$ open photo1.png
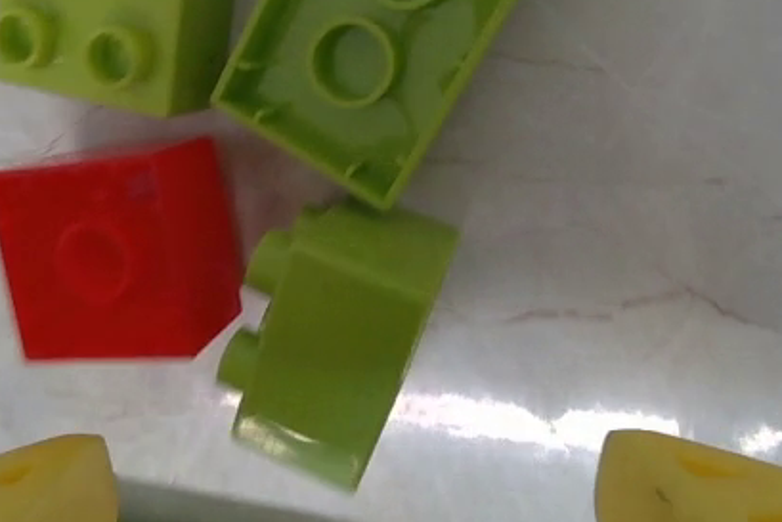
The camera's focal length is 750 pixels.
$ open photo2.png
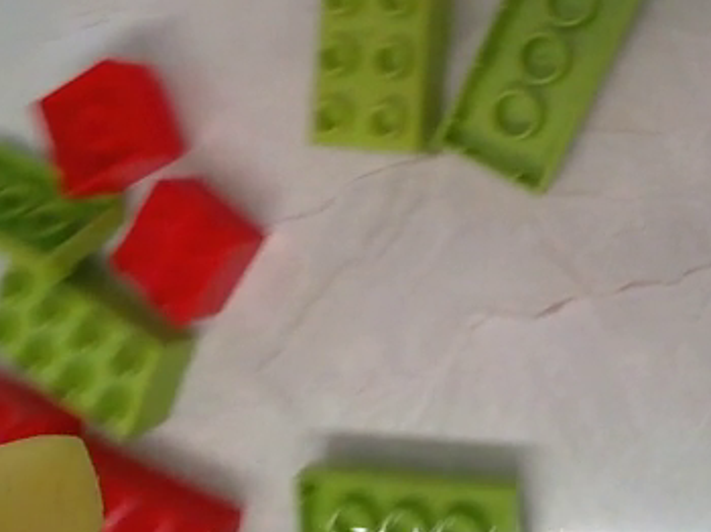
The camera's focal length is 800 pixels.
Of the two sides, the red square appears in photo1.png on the left.
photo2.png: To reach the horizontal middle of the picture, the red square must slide right.
